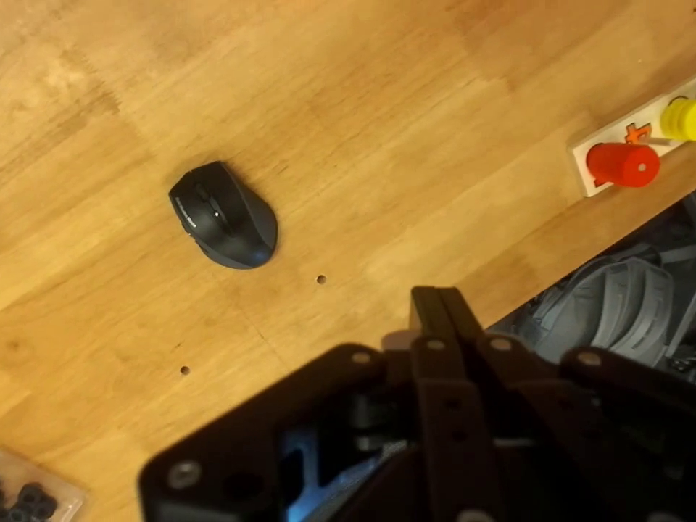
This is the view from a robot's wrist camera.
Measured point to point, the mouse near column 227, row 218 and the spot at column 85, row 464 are 29.5 cm apart.
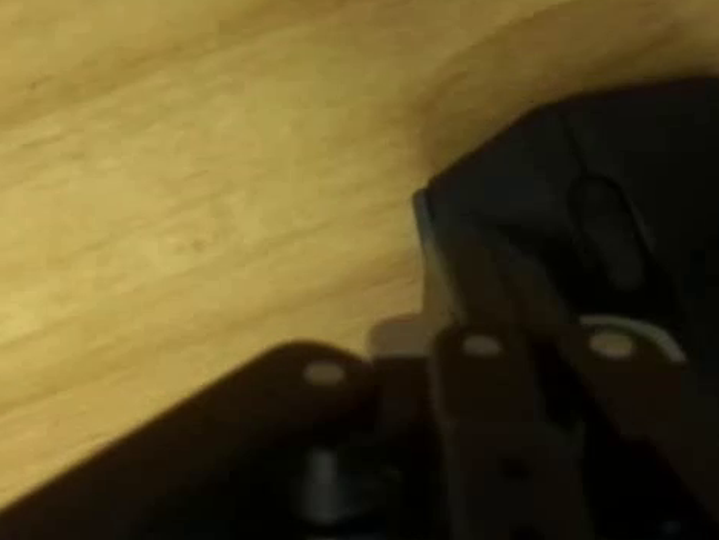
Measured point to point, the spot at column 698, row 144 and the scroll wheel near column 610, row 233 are 1.9 cm apart.
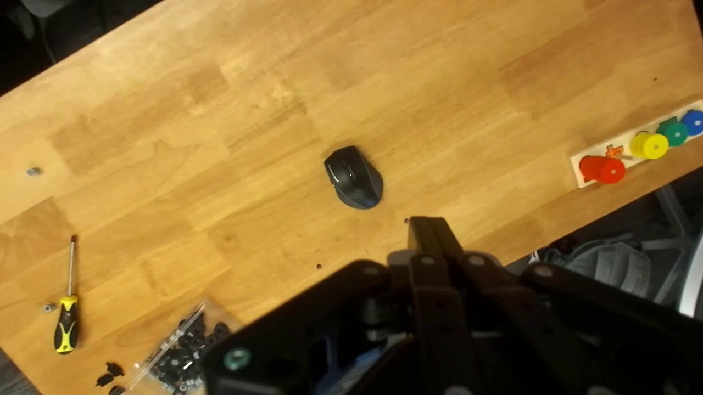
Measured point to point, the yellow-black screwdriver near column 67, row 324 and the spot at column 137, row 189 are 24.3 cm apart.
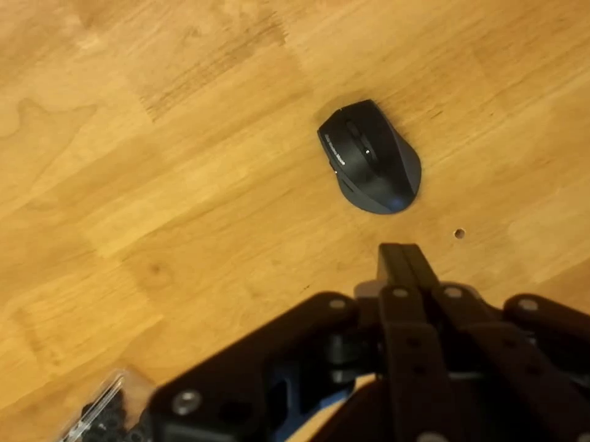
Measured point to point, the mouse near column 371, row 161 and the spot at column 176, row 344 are 25.8 cm apart.
